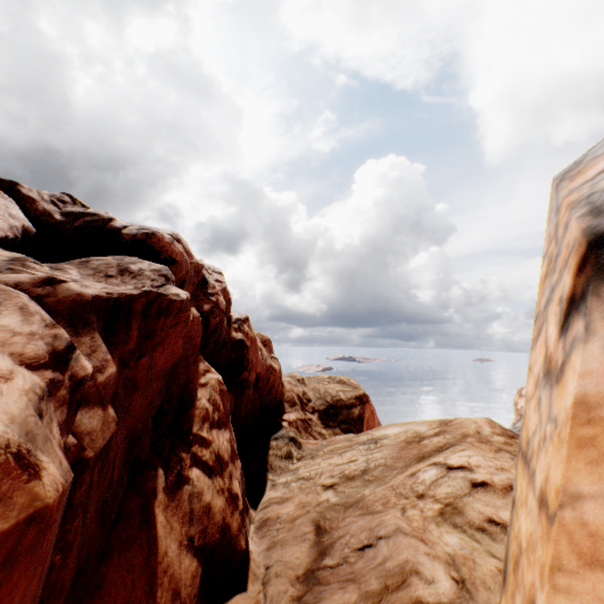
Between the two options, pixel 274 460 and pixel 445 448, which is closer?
pixel 445 448

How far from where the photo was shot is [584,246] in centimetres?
471

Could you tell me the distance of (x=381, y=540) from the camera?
846 centimetres

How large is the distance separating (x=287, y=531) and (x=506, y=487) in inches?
256

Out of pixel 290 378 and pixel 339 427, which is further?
pixel 290 378

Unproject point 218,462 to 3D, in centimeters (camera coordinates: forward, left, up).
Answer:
(1114, 258, -489)

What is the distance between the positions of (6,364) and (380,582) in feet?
24.6

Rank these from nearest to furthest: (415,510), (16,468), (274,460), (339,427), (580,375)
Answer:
(16,468) < (580,375) < (415,510) < (274,460) < (339,427)

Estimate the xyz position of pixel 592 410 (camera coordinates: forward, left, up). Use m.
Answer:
(3.47, -2.59, -0.97)

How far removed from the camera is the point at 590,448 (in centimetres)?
333

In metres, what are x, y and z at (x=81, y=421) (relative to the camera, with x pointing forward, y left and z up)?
(5.69, 3.55, -1.91)

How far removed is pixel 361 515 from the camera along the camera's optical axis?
10590mm

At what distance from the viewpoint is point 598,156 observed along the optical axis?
7075mm

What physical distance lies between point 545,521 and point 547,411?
132cm

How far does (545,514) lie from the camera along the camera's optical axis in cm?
419

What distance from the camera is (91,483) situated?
18.0ft

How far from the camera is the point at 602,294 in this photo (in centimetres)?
390

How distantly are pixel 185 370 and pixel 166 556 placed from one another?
21.9 ft

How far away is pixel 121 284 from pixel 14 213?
3478mm

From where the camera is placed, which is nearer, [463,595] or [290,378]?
[463,595]

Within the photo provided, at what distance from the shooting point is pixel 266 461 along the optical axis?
17412 mm

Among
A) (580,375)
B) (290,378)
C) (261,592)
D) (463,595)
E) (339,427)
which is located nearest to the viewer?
(580,375)

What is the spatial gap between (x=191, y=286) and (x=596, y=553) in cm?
1600
